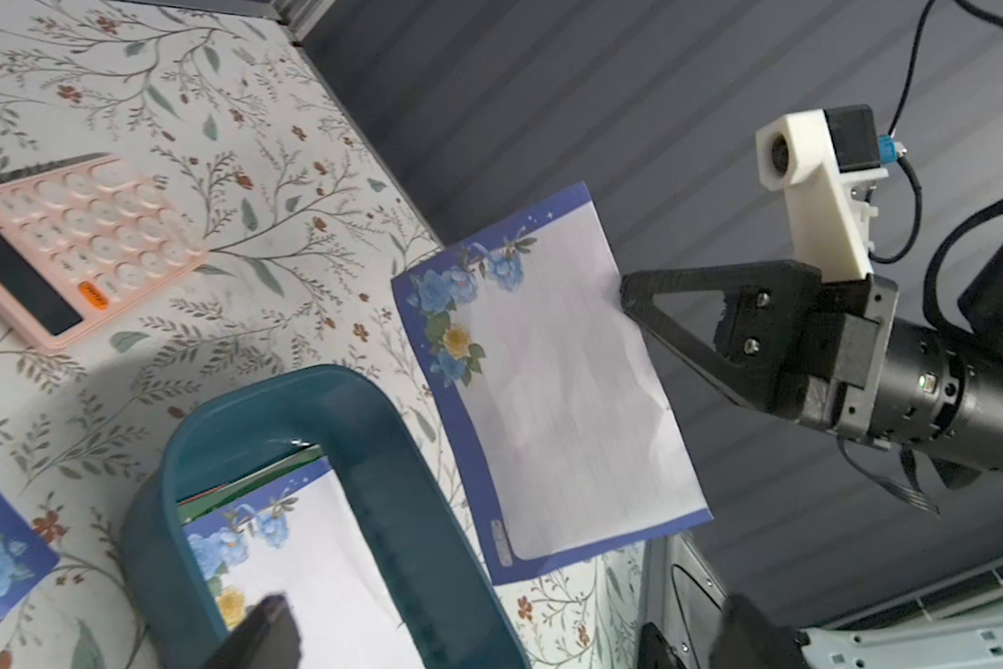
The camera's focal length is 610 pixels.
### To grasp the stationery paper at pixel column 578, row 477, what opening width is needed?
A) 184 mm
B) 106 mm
B)

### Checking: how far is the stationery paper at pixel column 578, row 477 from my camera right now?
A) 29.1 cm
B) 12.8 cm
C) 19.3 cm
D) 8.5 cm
A)

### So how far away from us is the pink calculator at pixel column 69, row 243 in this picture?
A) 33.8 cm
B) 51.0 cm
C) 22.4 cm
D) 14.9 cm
A)

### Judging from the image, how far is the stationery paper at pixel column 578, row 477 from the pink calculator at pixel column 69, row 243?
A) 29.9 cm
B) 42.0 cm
A)

